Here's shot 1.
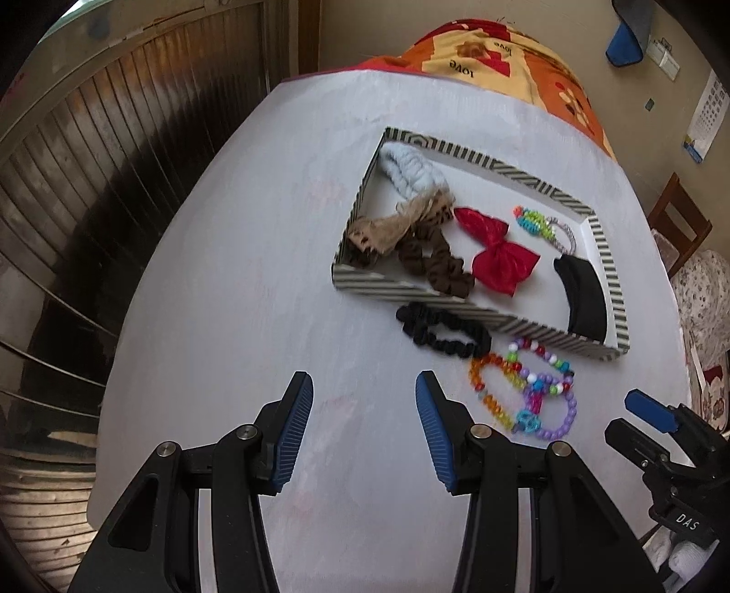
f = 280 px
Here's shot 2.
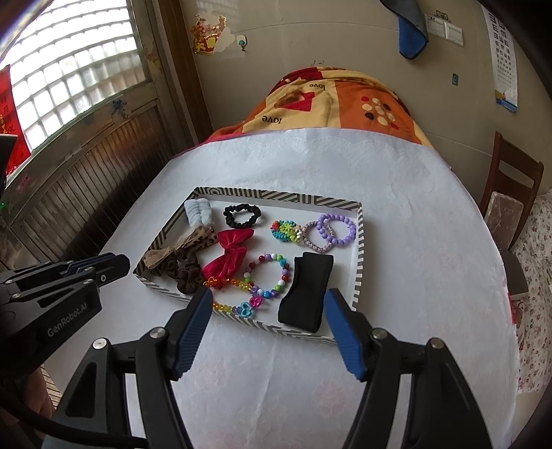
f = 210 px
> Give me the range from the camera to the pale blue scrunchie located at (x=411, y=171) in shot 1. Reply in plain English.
The camera is separated from the pale blue scrunchie located at (x=411, y=171) in shot 1 by 26.6 cm.
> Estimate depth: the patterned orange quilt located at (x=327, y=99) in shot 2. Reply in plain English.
The depth of the patterned orange quilt located at (x=327, y=99) in shot 2 is 50.6 cm.
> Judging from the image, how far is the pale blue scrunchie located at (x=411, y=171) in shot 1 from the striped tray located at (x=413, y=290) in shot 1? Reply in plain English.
Measured point to point, the pale blue scrunchie located at (x=411, y=171) in shot 1 and the striped tray located at (x=413, y=290) in shot 1 are 14.2 cm apart.
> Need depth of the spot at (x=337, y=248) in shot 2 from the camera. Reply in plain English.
The range from the camera to the spot at (x=337, y=248) in shot 2 is 31.6 cm.
